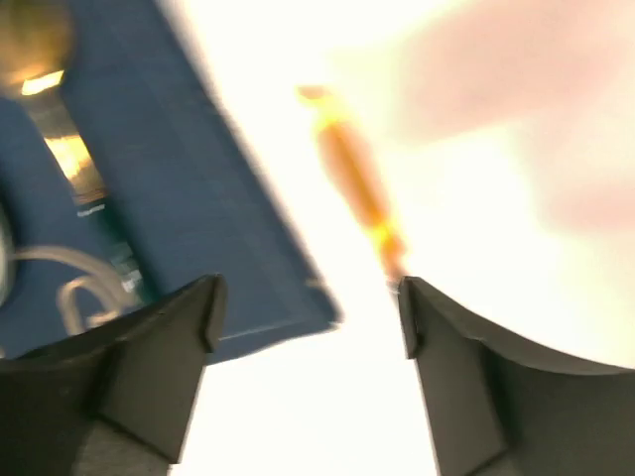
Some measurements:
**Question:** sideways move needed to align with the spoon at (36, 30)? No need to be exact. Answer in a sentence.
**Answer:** The arm's lateral step to align the jaws with the spoon at (36, 30) is 13 cm to the left.

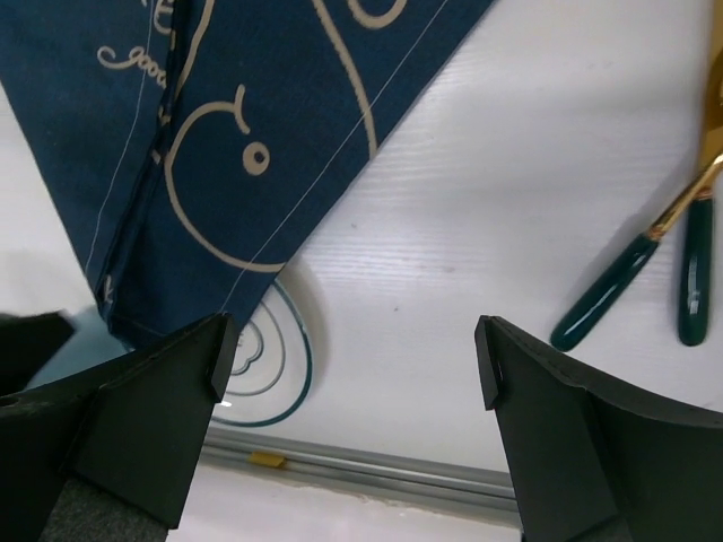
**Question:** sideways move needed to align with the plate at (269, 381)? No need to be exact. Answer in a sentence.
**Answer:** The arm's lateral step to align the jaws with the plate at (269, 381) is 8 cm to the left.

